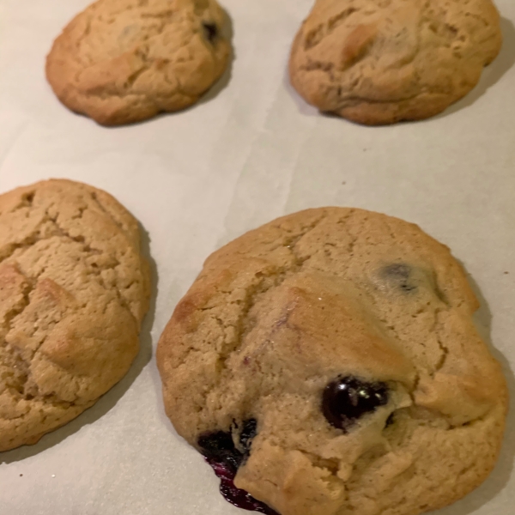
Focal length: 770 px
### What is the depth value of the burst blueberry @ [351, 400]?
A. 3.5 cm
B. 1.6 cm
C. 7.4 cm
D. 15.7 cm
D

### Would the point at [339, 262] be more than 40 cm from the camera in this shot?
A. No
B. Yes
A

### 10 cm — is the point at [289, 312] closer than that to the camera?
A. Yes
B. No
B

